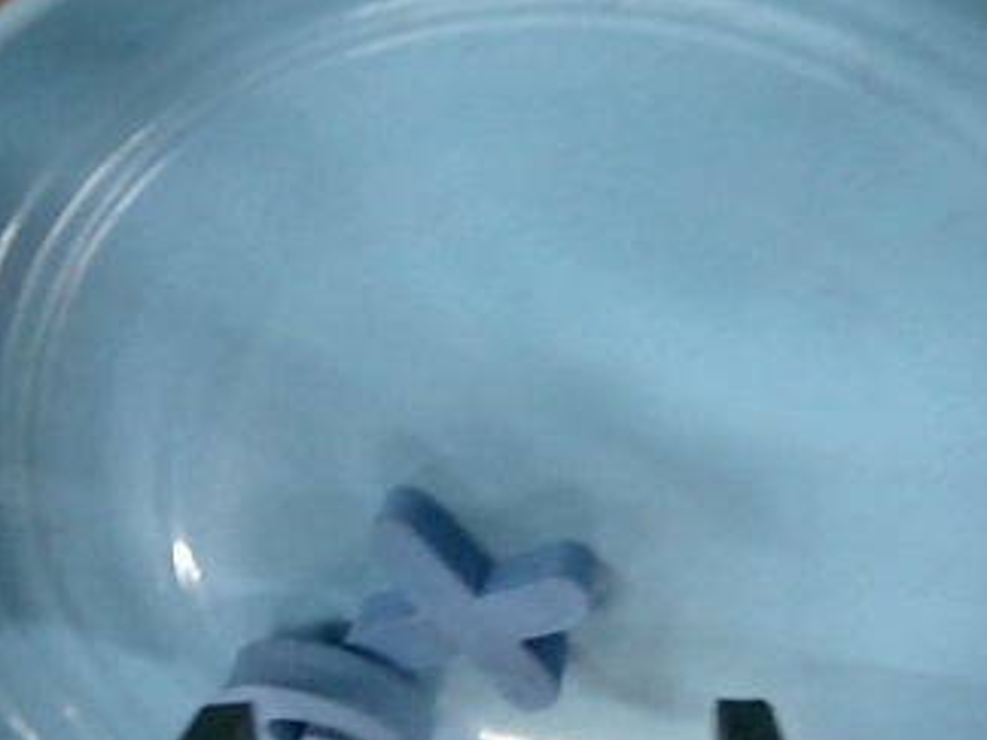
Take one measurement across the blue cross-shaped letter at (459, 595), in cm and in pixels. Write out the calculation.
Real span: about 2.5 cm
Edges: (391, 573), (564, 630)
Span in the image = sqrt((564 - 391)^2 + (630 - 573)^2) = 182 px
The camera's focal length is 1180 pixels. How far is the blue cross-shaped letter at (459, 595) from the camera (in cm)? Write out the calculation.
Depth = focal length * real span / span in the image = 1180 * 2.5 / 182 = 16.2 cm
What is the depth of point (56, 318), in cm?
15.1
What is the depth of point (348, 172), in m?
0.142
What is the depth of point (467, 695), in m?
0.178
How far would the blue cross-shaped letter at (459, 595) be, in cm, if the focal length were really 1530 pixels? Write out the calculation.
Depth = focal length * real span / span in the image = 1530 * 2.5 / 182 = 21.0 cm
